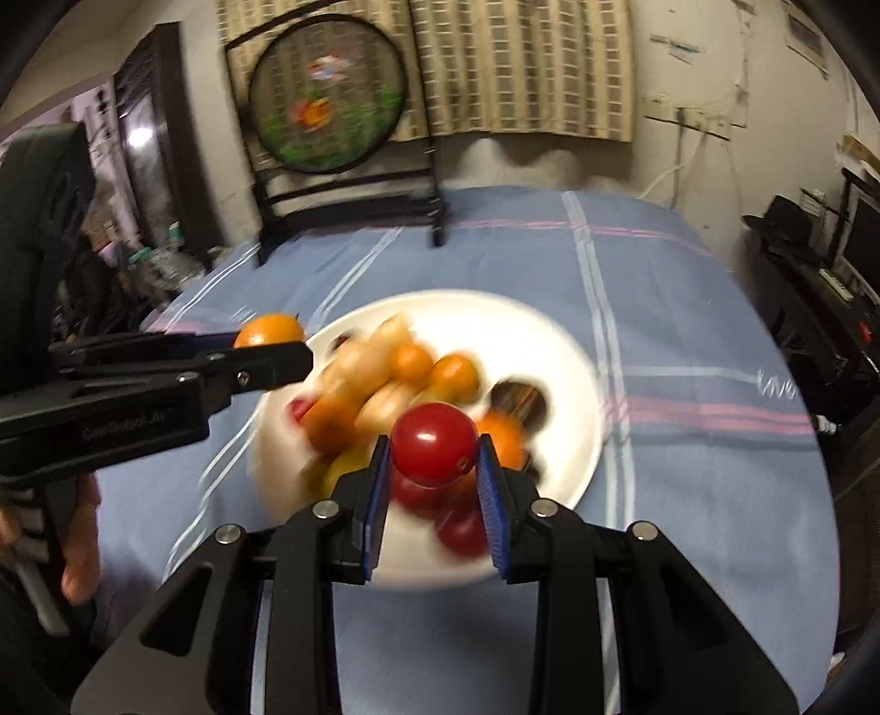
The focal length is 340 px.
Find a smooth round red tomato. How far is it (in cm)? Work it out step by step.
Location: (435, 440)
Edges: (390, 445), (478, 445)
Size in the image = 478 - 390 = 88 px
Actual size ~ 2.9 cm
Distance from the camera = focal length * actual size / size in the image = 340 * 2.9 / 88 = 11.2 cm
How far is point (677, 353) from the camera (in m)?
0.25
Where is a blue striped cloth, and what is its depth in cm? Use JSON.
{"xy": [710, 452], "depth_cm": 18.3}
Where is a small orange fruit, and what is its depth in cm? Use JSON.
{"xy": [273, 329], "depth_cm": 13.7}
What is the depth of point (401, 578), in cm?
14.7
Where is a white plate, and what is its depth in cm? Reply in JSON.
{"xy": [515, 341], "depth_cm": 28.6}
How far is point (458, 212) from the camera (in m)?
0.56
